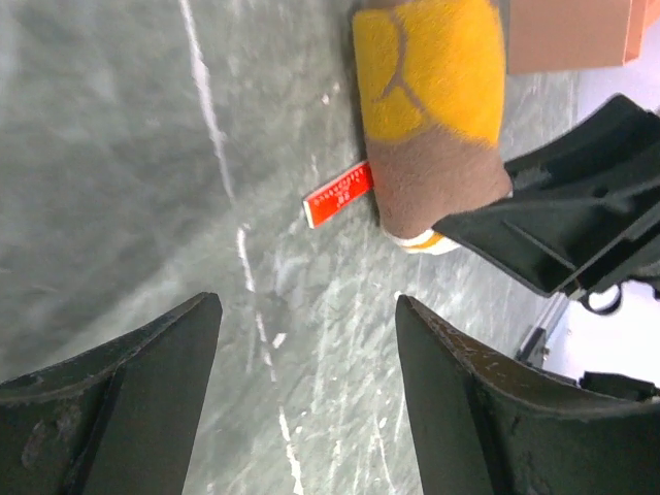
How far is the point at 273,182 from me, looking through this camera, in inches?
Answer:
8.0 in
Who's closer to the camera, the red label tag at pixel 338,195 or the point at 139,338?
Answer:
the point at 139,338
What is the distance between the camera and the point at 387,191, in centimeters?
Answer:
24.1 cm
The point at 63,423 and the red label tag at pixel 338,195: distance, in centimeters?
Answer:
19.0 cm
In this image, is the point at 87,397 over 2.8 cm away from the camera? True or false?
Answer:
true
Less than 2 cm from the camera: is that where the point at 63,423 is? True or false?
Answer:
false
